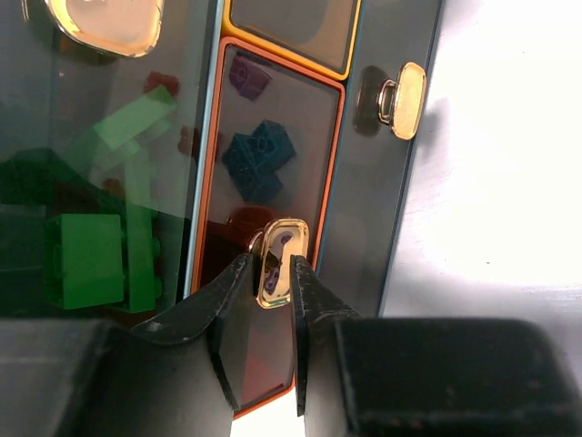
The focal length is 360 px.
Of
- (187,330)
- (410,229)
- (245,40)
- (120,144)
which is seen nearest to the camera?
(187,330)

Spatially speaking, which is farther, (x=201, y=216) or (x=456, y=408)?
(x=201, y=216)

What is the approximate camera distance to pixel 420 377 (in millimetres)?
43

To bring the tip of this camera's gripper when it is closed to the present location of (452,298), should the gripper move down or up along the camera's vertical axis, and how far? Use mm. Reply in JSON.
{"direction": "down", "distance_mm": 30}

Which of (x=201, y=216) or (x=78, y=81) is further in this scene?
(x=201, y=216)

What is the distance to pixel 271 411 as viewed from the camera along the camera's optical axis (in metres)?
0.34

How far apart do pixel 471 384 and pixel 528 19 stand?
0.750ft

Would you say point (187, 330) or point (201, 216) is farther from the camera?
point (201, 216)

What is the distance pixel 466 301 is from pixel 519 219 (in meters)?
0.06

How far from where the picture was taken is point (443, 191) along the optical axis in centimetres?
22.1

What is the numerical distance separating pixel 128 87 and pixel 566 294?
0.22 meters

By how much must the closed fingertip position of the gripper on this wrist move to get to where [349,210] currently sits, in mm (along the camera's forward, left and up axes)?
(49, -42, 23)

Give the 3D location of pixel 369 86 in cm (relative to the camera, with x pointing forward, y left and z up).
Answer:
(18.5, -4.5, 7.0)

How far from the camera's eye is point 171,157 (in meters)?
0.12

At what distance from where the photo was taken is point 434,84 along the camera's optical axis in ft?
0.74

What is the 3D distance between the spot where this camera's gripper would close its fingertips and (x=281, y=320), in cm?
4.1

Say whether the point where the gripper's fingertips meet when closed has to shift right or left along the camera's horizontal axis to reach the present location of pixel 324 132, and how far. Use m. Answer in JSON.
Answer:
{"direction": "right", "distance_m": 0.024}

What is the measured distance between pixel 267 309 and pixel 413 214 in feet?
0.41

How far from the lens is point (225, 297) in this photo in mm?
106

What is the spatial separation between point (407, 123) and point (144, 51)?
0.472ft

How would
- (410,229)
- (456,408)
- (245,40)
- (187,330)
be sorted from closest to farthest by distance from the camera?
(456,408) → (187,330) → (245,40) → (410,229)

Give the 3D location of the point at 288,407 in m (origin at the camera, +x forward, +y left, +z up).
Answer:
(0.321, -0.004, -0.168)

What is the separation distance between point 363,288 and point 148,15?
0.617 feet

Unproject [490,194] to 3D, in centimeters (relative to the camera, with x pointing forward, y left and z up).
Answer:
(20.2, -11.8, 1.6)

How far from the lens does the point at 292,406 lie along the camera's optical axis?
31.6cm

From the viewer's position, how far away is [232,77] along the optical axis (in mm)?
128

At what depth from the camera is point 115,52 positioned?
0.09 meters
